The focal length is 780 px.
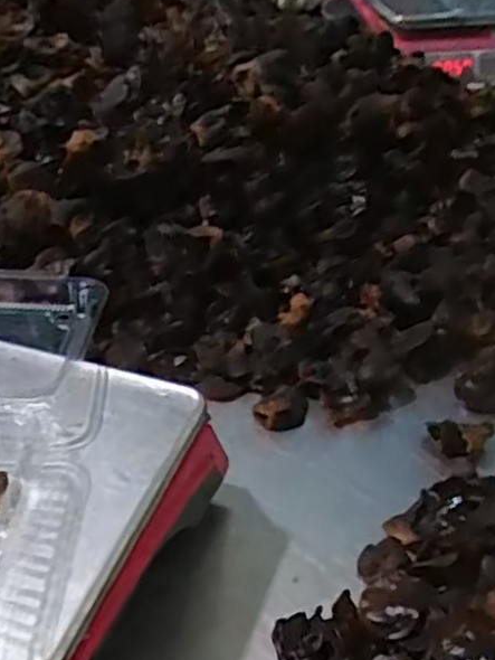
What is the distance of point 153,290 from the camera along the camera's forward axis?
23.81 inches

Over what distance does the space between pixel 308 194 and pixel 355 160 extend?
0.058 m

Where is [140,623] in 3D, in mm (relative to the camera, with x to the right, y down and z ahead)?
(-59, 162, 424)

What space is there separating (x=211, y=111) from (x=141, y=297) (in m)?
0.172

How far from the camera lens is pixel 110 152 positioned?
24.89 inches

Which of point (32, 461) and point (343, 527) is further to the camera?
point (343, 527)

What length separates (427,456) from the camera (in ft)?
1.755

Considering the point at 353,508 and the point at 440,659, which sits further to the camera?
the point at 353,508

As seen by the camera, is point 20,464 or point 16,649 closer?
point 16,649

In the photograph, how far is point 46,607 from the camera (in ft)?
1.054

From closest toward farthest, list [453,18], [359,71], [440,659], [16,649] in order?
[16,649] < [440,659] < [359,71] < [453,18]

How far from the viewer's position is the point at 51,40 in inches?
27.01

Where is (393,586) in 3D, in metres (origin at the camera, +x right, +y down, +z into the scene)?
(0.080, 0.140, 0.416)

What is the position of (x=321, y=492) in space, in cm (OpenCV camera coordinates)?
(4.8, 10.6, 50.5)

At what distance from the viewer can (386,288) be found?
2.044ft

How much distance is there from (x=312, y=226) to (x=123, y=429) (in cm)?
31.6

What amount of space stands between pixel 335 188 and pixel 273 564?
33.7cm

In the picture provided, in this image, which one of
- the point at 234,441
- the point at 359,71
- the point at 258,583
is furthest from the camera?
the point at 359,71

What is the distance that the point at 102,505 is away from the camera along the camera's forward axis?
0.361 metres

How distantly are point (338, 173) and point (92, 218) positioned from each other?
21.2 cm

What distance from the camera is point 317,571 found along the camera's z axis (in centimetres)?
45.5

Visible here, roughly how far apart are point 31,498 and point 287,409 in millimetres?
222

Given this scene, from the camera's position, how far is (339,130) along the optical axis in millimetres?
702
